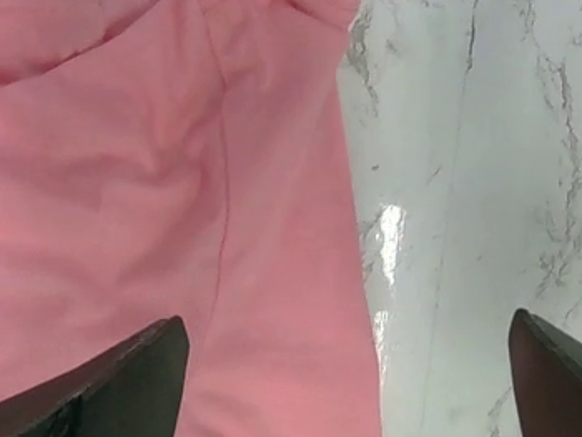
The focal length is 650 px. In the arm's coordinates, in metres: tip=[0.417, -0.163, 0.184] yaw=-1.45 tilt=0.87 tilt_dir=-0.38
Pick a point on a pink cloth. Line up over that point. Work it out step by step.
Pink cloth: pixel (73, 157)
Going straight down, the gripper lands at: (167, 249)
Error right in the image ~ -0.036 m
Error up in the image ~ 0.041 m
Image right, in the arm's axes = (cos(yaw), sin(yaw)) = (cos(-1.45), sin(-1.45)) = (0.121, -0.993)
Image up, in the arm's axes = (-sin(yaw), cos(yaw)) = (0.993, 0.121)
Move = error right * image right + error up * image up = -0.036 * (0.121, -0.993) + 0.041 * (0.993, 0.121) = (0.036, 0.041) m
Goal = tip + move = (0.417, -0.163) + (0.036, 0.041) = (0.453, -0.122) m
Length of the move = sqrt(0.036**2 + 0.041**2) = 0.055 m
Lined up before moving (within 0.02 m)? 0.055 >= 0.02, so no
